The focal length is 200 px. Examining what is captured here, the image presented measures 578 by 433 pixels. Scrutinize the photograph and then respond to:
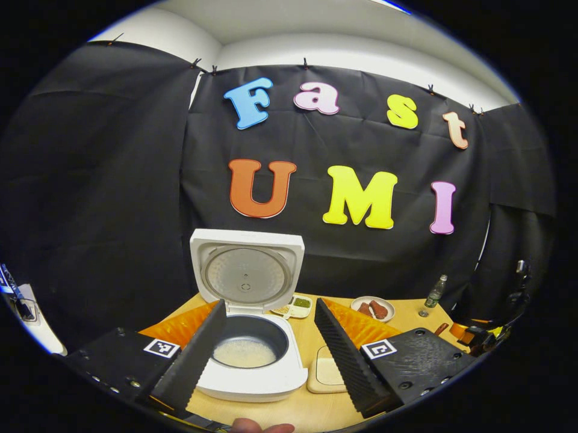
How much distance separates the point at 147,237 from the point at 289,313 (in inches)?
26.09

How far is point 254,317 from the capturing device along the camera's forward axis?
0.380 m

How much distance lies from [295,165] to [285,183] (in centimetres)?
10.1

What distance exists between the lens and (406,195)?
2.431ft

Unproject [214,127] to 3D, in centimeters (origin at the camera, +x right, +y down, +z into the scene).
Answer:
(-35.7, -49.7, 78.9)

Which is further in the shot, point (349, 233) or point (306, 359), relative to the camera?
point (349, 233)

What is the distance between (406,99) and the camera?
65.5 centimetres

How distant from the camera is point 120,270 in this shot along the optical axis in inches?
20.34

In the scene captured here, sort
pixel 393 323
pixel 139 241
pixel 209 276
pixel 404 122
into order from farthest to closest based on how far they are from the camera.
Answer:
1. pixel 404 122
2. pixel 139 241
3. pixel 393 323
4. pixel 209 276

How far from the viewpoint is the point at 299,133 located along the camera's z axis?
78.7 cm

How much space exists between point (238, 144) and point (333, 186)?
0.487 metres

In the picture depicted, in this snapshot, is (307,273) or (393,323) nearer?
(393,323)

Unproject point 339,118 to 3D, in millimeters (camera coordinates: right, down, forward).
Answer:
(233, -505, 750)

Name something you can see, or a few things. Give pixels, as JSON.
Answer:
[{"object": "white rice cooker", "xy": [249, 376]}, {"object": "cream flat container", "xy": [329, 373]}]

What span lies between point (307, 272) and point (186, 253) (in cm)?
59.6

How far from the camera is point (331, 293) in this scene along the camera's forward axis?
2.664ft

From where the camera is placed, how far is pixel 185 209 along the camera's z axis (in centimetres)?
82.1

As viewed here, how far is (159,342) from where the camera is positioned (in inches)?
2.23
